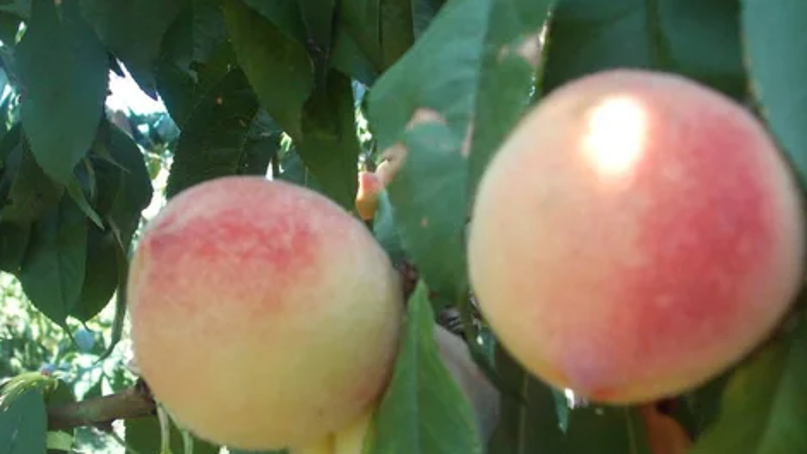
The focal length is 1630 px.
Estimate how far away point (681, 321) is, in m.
0.310
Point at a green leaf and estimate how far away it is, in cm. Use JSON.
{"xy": [60, 74], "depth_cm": 58.7}
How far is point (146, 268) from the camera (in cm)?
39.1
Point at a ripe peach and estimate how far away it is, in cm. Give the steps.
Position in the image: (636, 235)
Endpoints: (485, 317), (783, 160)
Size in pixels = √((783 − 485)² + (317 − 160)²) = 337 px
Actual size ≈ 6.5 cm
Depth = focal length × actual size ÷ size in pixels = 1630 × 6.5 ÷ 337 = 31.4 cm
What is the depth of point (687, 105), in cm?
32.0
